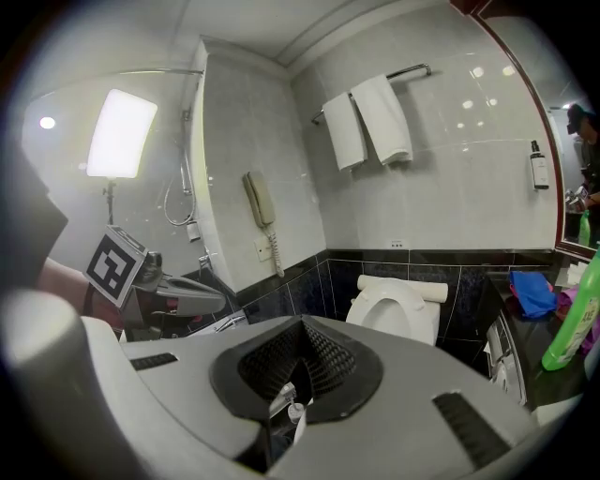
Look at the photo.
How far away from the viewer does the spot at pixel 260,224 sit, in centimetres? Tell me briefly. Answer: The spot at pixel 260,224 is at a depth of 53.5 cm.
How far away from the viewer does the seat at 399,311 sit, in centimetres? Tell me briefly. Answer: The seat at 399,311 is at a depth of 41.3 cm.
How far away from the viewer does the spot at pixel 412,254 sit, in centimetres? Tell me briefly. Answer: The spot at pixel 412,254 is at a depth of 53.4 cm.
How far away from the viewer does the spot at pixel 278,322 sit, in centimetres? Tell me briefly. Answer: The spot at pixel 278,322 is at a depth of 9.5 cm.
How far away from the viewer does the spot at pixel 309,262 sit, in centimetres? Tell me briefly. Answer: The spot at pixel 309,262 is at a depth of 76.8 cm.
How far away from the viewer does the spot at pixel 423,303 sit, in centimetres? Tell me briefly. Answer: The spot at pixel 423,303 is at a depth of 35.7 cm.
